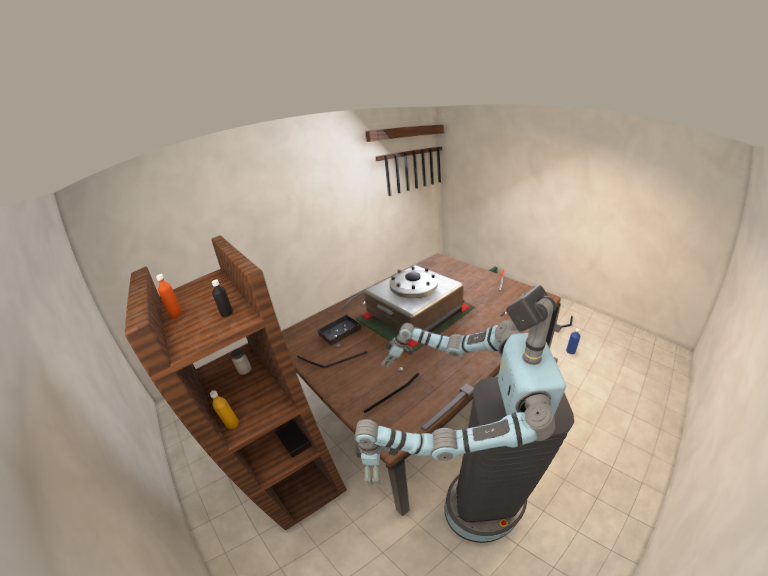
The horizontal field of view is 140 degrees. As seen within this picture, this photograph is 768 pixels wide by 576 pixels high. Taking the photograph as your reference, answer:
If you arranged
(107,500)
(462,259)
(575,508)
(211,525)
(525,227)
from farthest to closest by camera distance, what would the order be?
1. (462,259)
2. (525,227)
3. (211,525)
4. (575,508)
5. (107,500)

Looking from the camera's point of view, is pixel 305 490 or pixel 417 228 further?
pixel 417 228

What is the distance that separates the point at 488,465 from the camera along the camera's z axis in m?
1.04

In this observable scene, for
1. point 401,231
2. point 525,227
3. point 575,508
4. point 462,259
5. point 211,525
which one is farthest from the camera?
point 462,259

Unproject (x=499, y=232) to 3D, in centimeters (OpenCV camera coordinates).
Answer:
(157.6, -75.7, 406.4)

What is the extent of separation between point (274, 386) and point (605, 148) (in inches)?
142.76

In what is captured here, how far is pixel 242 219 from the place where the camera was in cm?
280.9

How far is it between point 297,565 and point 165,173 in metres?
3.15

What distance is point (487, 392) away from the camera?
1141 mm

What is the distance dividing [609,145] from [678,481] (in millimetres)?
3115

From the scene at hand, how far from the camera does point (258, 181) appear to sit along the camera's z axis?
2784 mm

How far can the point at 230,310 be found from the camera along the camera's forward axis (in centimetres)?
114.0

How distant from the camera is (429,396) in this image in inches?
64.31

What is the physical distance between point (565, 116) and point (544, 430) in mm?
3353

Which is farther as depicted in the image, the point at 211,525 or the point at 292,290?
the point at 292,290

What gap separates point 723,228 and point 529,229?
2432 millimetres

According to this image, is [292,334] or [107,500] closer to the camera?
[107,500]

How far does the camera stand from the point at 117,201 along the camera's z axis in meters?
1.94

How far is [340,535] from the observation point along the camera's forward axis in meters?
1.59

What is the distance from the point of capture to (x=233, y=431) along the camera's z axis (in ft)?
4.08

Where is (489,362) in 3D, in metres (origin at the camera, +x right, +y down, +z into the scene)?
(0.638, 0.451, 1.800)

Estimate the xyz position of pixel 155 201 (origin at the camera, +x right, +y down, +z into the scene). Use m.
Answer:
(-1.997, -0.756, 2.181)

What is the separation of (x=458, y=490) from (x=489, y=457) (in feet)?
2.47
